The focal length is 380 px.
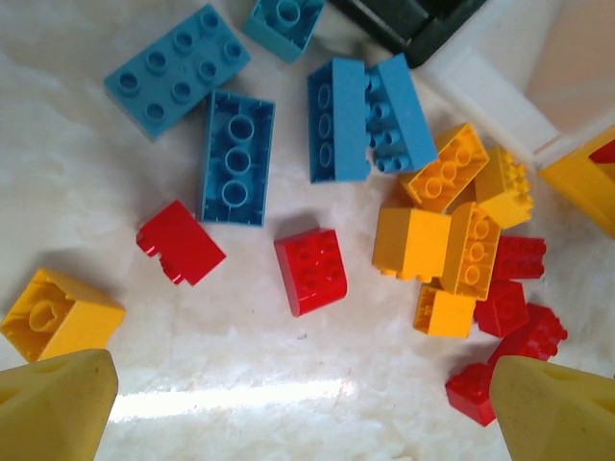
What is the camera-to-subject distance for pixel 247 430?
0.731 ft

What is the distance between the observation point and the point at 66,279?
0.564 feet

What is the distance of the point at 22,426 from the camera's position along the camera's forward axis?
0.212 ft

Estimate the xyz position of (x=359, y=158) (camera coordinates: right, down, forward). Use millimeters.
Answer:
(31, -40, 203)

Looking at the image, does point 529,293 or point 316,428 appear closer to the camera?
point 316,428

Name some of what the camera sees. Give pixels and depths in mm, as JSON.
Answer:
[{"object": "lone yellow brick", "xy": [60, 315], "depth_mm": 160}]

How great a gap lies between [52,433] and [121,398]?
13.8 centimetres

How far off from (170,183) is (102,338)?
0.081m

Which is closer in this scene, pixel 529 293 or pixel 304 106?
pixel 304 106

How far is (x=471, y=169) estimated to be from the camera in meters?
0.251

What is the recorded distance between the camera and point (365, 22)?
0.202 meters

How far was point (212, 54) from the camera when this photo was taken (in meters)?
0.180

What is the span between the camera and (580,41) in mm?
270

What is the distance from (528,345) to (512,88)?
192 mm

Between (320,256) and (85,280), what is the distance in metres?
0.120

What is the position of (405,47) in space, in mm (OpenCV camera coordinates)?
(57, -103, 208)

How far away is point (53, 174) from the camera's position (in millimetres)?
174

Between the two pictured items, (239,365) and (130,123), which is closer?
(130,123)
